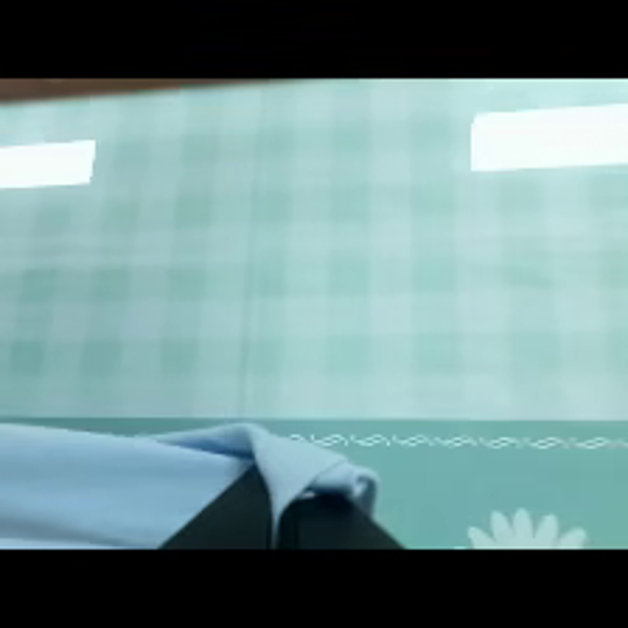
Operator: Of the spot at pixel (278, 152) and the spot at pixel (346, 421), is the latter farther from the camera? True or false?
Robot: False.
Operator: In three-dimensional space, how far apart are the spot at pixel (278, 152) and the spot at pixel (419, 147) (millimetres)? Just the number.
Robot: 142
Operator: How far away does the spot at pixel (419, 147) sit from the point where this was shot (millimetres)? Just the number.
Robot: 642
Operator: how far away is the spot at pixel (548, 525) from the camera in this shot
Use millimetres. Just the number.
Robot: 511
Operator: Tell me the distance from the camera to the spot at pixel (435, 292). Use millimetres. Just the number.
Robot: 596
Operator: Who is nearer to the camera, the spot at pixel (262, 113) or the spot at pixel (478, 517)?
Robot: spot at pixel (478, 517)
